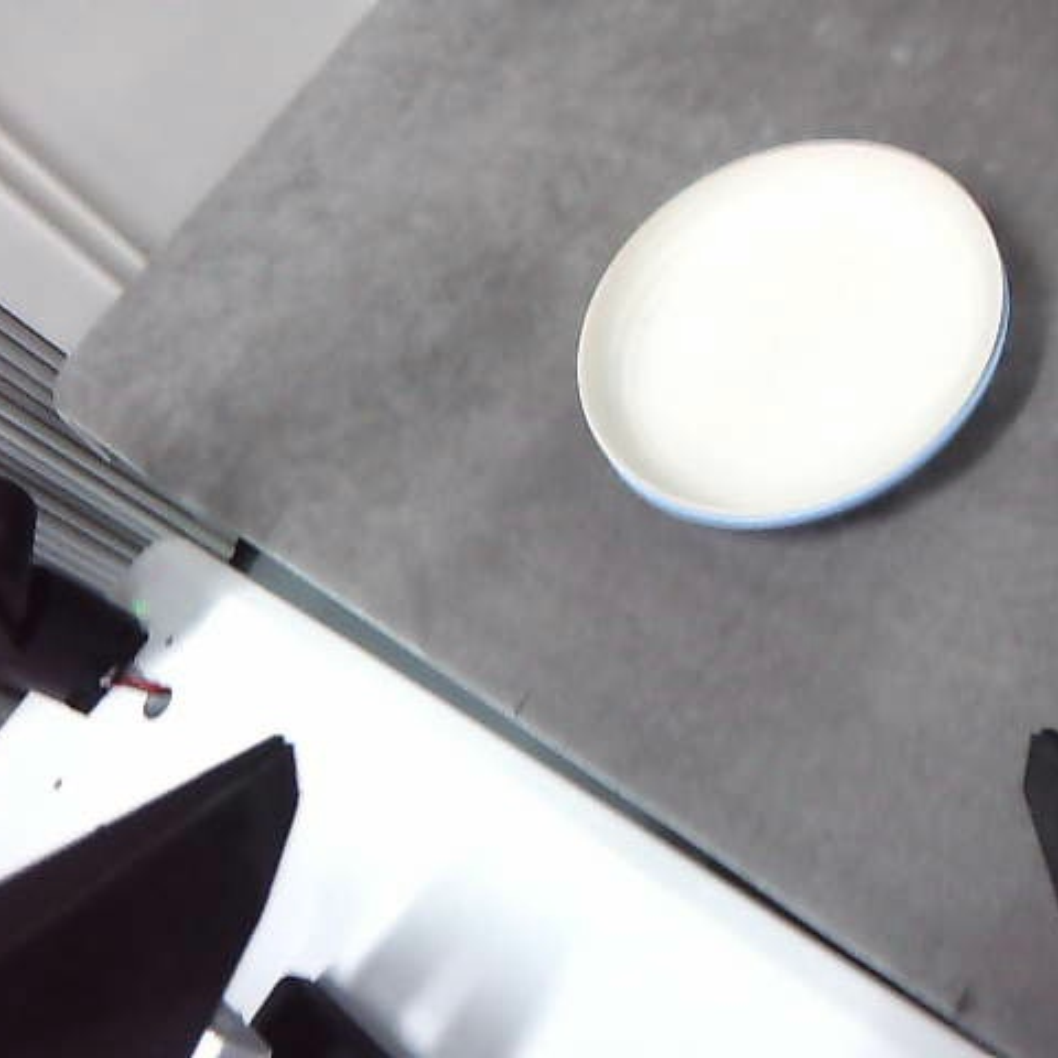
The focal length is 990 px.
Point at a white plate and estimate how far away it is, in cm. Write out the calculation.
Position in the image: (792, 336)
Endpoints: (597, 441), (988, 228)
Apparent size = √((988 - 597)² + (441 - 228)²) = 445 px
Physical size ≈ 20.1 cm
Depth = focal length × physical size / apparent size = 990 × 20.1 / 445 = 44.7 cm
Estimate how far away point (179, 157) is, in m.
1.399
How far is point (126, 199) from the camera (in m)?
1.369
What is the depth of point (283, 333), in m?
0.666
